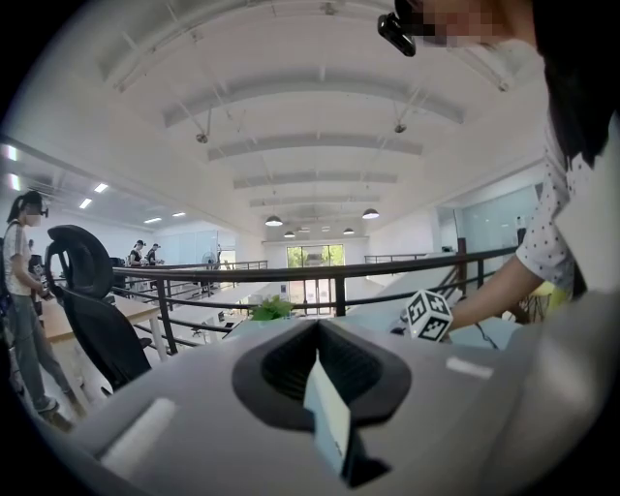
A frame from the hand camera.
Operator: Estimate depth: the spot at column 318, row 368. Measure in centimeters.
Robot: 34.3cm
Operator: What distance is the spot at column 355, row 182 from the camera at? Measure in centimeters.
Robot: 477.6cm
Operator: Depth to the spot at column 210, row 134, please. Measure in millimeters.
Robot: 2346mm
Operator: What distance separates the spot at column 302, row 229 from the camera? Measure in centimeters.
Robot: 668.5cm
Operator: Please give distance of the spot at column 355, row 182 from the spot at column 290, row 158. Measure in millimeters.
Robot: 2380mm
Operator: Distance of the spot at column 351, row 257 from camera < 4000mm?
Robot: no
